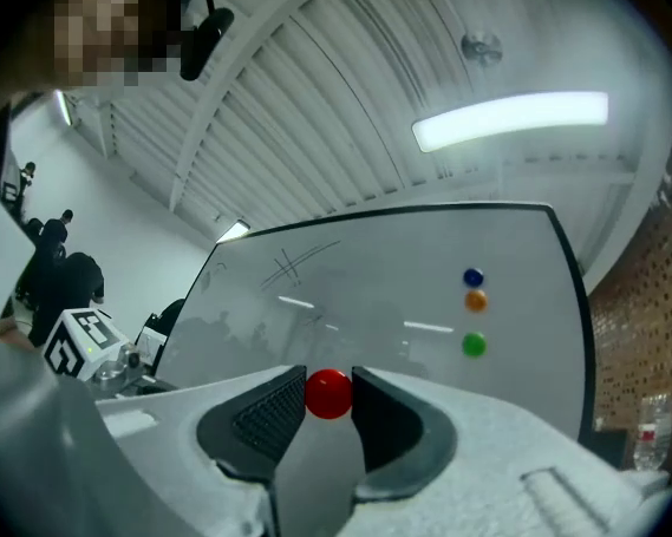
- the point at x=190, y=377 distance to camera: 379 millimetres.
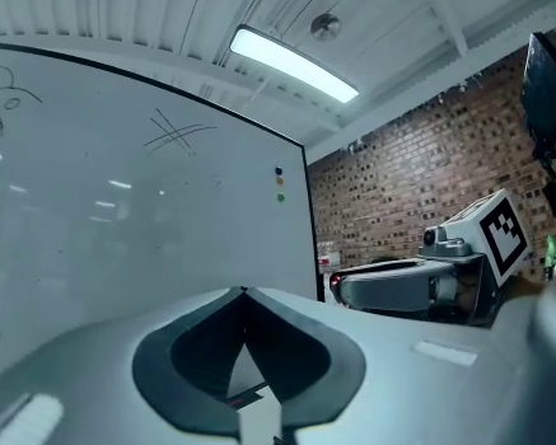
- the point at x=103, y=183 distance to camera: 292 millimetres.
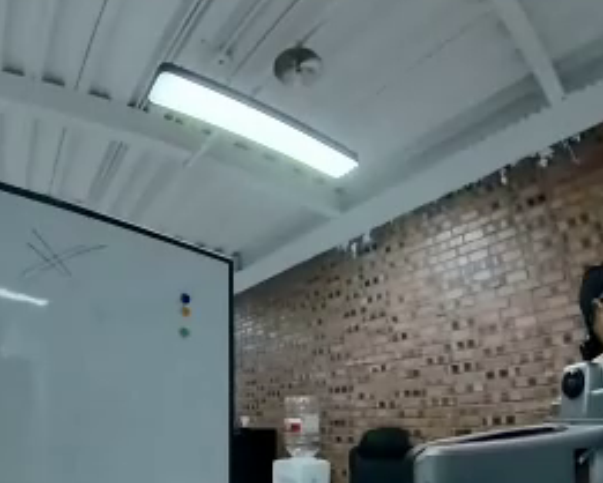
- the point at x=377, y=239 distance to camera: 2665 millimetres.
